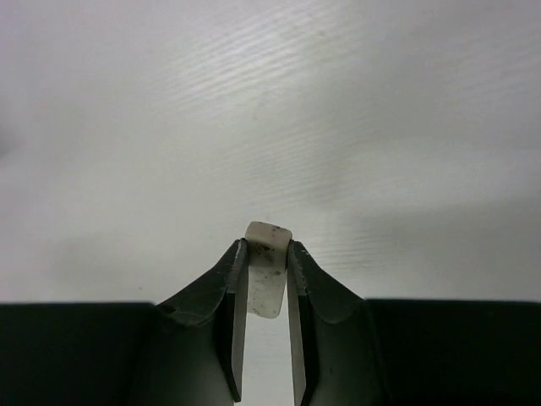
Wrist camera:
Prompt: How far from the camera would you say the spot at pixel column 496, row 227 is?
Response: Approx. 7.0 inches

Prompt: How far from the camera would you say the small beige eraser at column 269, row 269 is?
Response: Approx. 5.8 inches

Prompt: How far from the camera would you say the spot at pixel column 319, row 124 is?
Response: Approx. 7.8 inches

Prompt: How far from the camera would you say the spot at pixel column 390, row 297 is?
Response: Approx. 8.3 inches

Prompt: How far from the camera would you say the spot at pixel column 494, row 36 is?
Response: Approx. 6.0 inches

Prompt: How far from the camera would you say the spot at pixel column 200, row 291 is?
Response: Approx. 3.5 inches

